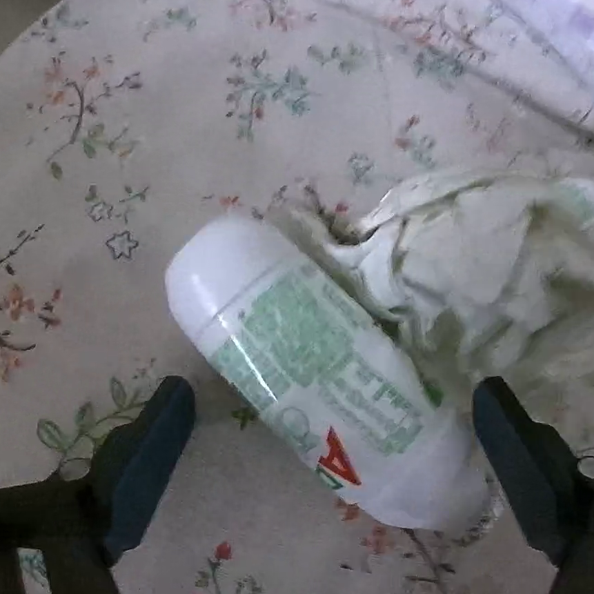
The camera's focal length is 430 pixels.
How far is it from the bottle at pixel x=312, y=378 over to the bed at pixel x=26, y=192? Measure in mm. Answer in a sentence.
Answer:
Measured in 3D, the distance from the bottle to the bed is 107 millimeters.
Width across the bottle, please. Measure in mm. Answer in a sentence.
Answer:
The width across the bottle works out to 35 millimeters.
How far away from the viewer does the bed sit? Measure in mm. Answer in a sentence.
Answer:
The distance between the lens and the bed is 107 millimeters.
